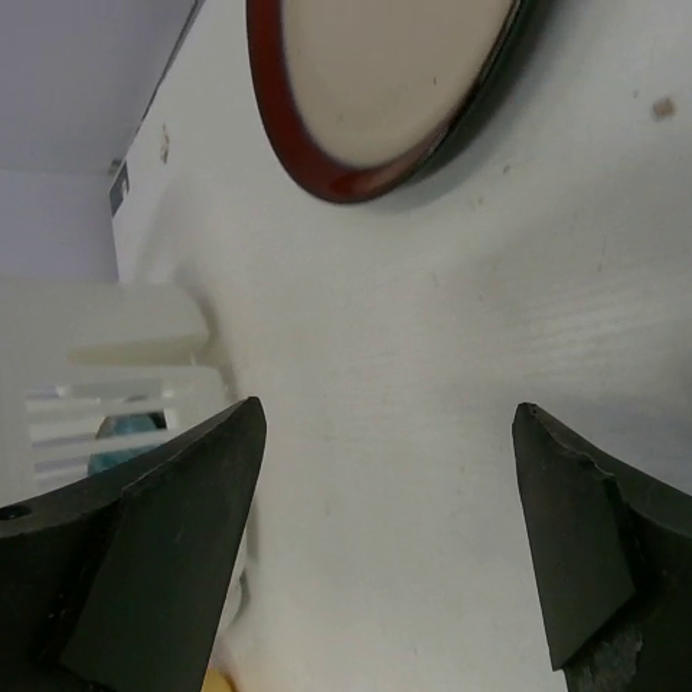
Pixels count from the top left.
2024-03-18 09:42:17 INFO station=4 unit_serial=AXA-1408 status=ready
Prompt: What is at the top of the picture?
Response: a plate with a dark red rim

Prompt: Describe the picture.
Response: A gripper's two dark fingers are over a white surface with a red-rimmed cream plate at the top and a white slotted plastic container on the left.

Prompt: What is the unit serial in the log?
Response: The unit serial is AXA-1408.

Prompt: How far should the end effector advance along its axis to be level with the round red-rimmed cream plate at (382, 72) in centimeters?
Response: about 16.0cm

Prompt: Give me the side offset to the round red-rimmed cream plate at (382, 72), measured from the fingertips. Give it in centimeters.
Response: left by 0.7cm

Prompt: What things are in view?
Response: plate, white slotted container, white surface, gripper fingers

